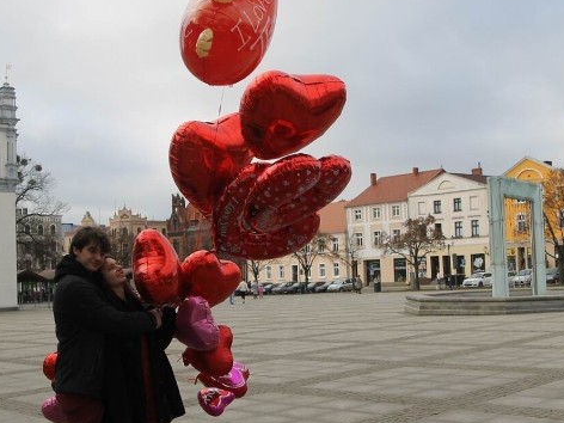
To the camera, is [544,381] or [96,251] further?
[544,381]

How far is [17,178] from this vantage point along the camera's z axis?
55521mm

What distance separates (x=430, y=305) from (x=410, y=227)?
42111 mm

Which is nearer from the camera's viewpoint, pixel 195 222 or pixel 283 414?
pixel 195 222

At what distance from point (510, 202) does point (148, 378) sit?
30102 millimetres

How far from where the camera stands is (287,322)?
27776mm

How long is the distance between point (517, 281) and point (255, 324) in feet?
106

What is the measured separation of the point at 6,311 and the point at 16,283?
240 cm

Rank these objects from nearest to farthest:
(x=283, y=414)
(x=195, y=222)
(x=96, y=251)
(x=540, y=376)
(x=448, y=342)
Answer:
(x=96, y=251) → (x=195, y=222) → (x=283, y=414) → (x=540, y=376) → (x=448, y=342)

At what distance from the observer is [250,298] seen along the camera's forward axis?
64.4 m

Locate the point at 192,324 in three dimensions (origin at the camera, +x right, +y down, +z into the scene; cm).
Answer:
(-56, 70, 482)

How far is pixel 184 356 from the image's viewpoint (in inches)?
204

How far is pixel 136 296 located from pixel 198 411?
205 inches

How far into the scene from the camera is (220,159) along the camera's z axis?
5093 millimetres

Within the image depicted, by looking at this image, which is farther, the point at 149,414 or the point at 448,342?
the point at 448,342

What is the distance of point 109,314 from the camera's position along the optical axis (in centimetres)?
445

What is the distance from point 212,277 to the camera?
492cm

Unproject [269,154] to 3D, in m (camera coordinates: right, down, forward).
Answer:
(-0.08, -0.35, 4.89)

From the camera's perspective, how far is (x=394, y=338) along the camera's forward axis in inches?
739

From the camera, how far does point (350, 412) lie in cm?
920

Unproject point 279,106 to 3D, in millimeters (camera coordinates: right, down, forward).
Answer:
(-18, -601, 4522)

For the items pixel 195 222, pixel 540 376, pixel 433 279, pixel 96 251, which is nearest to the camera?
pixel 96 251

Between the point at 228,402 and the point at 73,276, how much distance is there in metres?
1.41
